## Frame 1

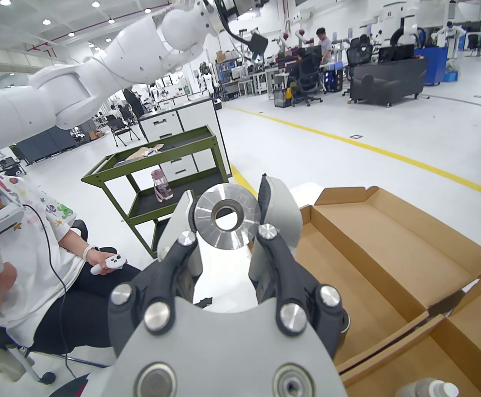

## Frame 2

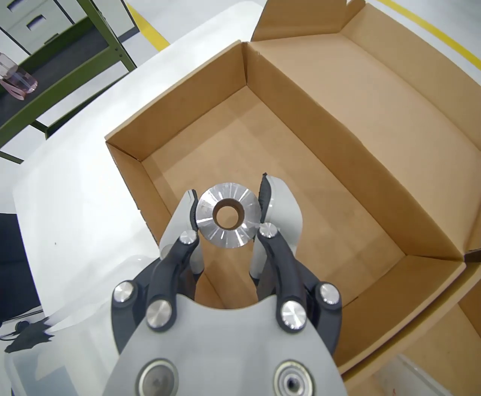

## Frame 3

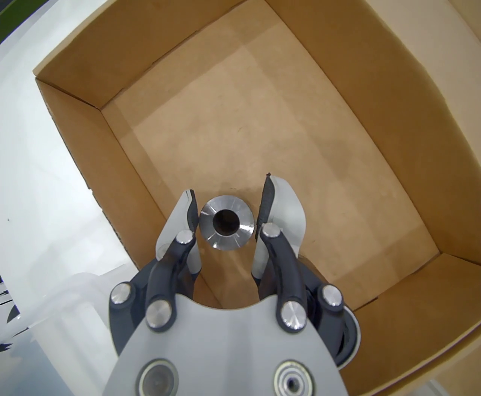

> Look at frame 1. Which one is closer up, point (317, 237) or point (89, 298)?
Point (317, 237)
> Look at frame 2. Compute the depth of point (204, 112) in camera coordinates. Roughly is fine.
~1ft
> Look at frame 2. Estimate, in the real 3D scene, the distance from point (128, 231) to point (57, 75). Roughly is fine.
~3ft
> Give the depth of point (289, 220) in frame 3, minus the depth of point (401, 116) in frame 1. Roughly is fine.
-7ft
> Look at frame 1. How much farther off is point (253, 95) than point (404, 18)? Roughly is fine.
~12ft
